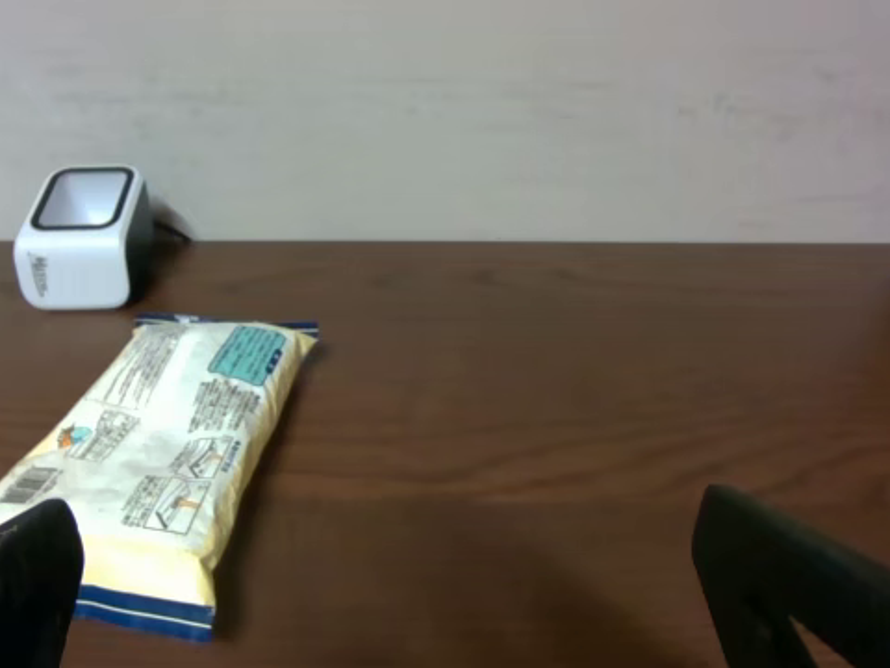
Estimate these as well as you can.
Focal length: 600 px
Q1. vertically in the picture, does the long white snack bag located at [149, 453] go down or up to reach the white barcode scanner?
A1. up

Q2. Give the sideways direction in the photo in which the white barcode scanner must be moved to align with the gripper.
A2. right

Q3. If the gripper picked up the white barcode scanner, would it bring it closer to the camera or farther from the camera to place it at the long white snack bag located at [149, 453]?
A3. closer

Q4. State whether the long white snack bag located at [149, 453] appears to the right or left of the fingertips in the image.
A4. left

